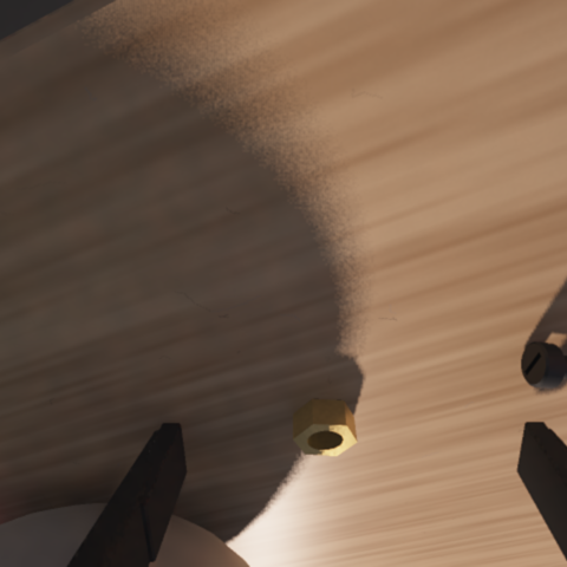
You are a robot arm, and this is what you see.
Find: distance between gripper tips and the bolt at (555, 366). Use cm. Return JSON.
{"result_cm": 6.2}
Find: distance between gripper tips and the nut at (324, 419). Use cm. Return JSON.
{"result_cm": 1.9}
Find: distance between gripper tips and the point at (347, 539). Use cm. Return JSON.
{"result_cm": 8.5}
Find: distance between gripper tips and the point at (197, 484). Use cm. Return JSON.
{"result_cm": 6.1}
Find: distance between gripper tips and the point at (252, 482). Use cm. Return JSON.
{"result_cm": 4.6}
